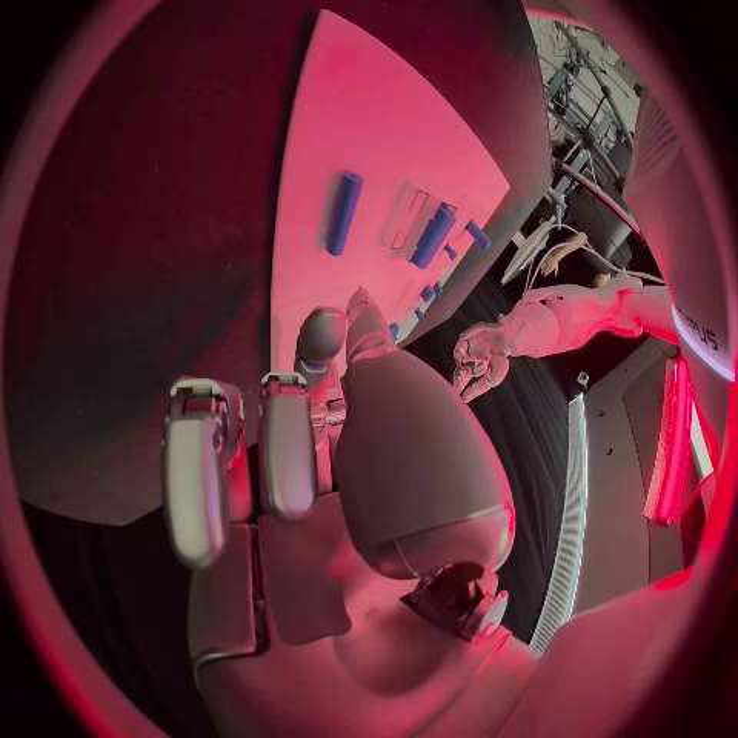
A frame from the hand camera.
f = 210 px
farther from camera: pixel (548, 337) or pixel (529, 395)?
=> pixel (529, 395)
what's the gap in depth from pixel (182, 323) to pixel (495, 428)
Give it in m.
=> 1.005 metres
distance pixel (182, 323) and pixel (548, 337)
Give it in m.
=> 0.530 metres
Give me the depth of pixel (297, 157). Give it in m.
=> 0.087 metres
Is the gap between the camera and pixel (342, 182) smaller than 0.06 metres? True or false?
=> false
How much distance separates the camera from pixel (265, 266)? Give it in m.
=> 0.130 metres
Estimate the true distance between pixel (495, 428) and pixel (265, 266). Give it in m.
=> 1.377 metres
